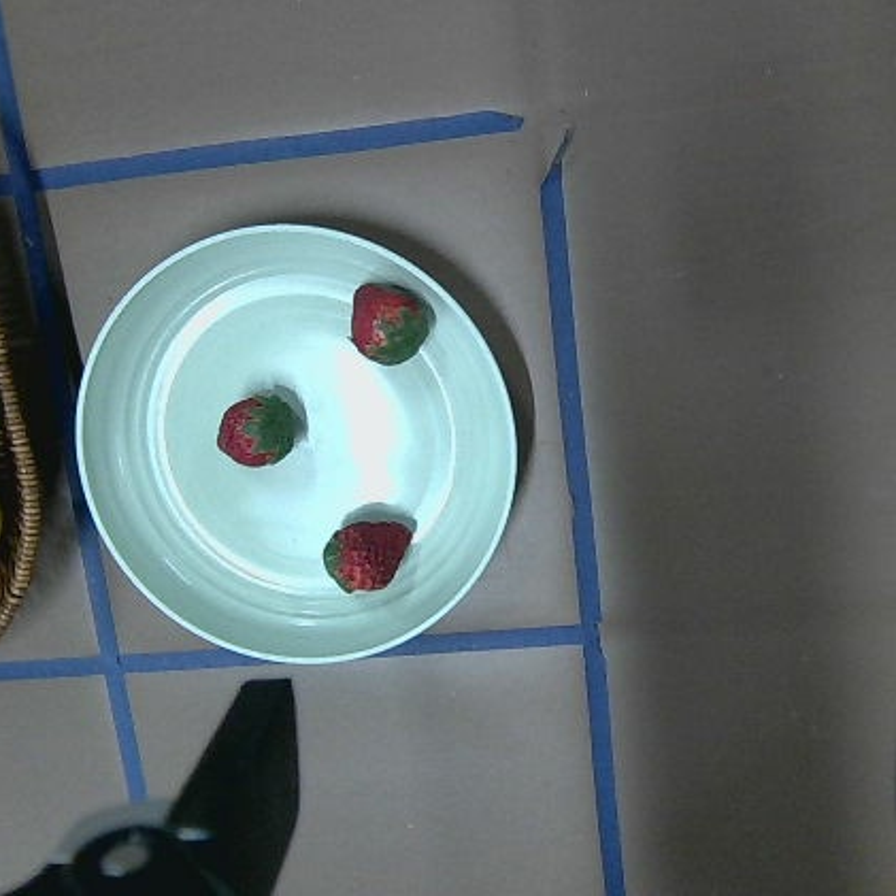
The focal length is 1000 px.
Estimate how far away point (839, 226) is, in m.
0.426
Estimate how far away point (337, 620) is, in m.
0.467
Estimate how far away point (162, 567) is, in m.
0.465
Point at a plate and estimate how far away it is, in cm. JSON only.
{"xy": [241, 316], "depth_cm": 45.0}
